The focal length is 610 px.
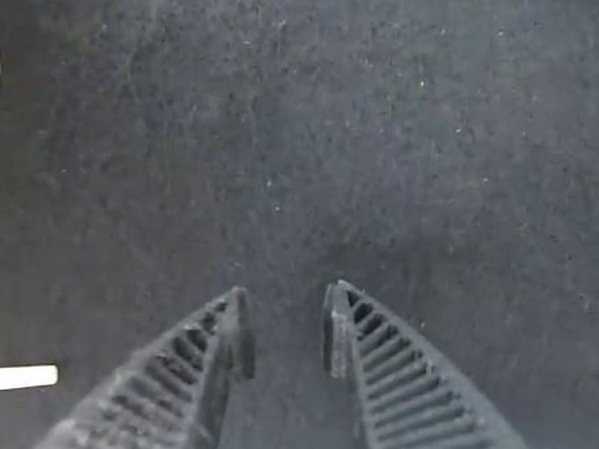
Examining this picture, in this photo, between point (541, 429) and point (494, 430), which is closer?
point (494, 430)

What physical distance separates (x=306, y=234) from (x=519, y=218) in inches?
2.12

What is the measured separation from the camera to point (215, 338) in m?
0.12

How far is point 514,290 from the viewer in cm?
15.3

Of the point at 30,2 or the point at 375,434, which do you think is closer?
the point at 375,434

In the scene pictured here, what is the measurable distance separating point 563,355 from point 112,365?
0.11 meters

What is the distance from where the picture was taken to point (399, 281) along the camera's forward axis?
0.15 metres

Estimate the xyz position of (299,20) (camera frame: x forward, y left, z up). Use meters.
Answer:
(0.162, 0.000, 0.053)

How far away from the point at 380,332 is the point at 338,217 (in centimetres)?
4.8

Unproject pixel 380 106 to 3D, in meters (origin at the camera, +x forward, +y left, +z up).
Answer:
(0.159, -0.021, 0.031)

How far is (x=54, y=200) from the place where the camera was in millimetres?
161

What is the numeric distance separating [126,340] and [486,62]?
116 millimetres

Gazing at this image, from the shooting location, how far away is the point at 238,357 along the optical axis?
0.403 feet

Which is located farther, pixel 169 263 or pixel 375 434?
pixel 169 263

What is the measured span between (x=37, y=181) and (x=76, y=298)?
0.106 feet

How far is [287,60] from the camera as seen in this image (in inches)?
6.35

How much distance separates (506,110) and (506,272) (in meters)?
0.04

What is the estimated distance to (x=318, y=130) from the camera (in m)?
0.16

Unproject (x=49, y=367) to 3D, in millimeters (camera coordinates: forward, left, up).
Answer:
(156, 63, -36)

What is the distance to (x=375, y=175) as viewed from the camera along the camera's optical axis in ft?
0.52

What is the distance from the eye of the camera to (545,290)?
0.15 m
